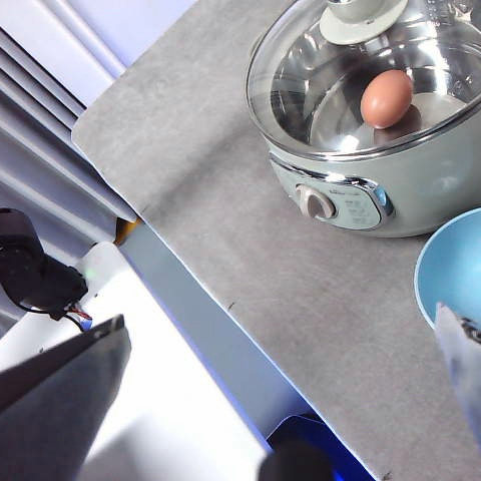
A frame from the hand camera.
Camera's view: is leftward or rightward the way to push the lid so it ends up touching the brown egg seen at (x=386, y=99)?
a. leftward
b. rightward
a
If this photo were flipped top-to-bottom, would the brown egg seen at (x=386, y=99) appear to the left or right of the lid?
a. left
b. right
a
